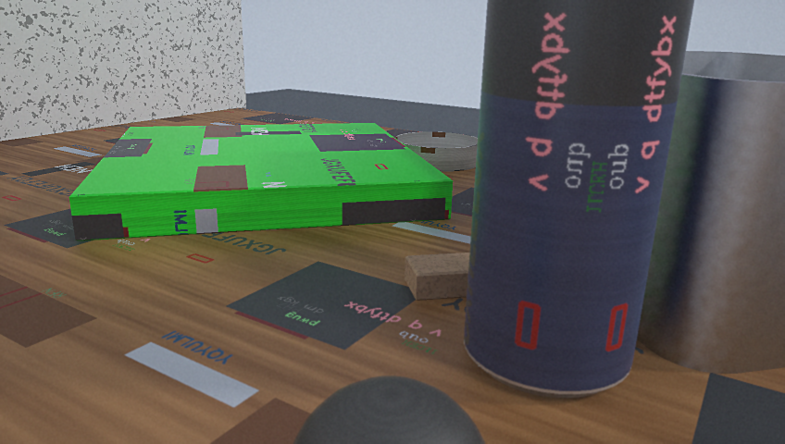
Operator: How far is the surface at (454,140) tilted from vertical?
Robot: 2 deg
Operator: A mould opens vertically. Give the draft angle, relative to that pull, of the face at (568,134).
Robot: 0 deg
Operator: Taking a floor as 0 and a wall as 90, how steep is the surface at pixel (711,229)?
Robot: 90 deg
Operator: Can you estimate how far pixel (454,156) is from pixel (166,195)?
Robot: 215 mm
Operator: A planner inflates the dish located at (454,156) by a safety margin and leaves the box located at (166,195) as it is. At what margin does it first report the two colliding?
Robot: 5 mm
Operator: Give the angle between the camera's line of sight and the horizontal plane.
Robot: 18 deg
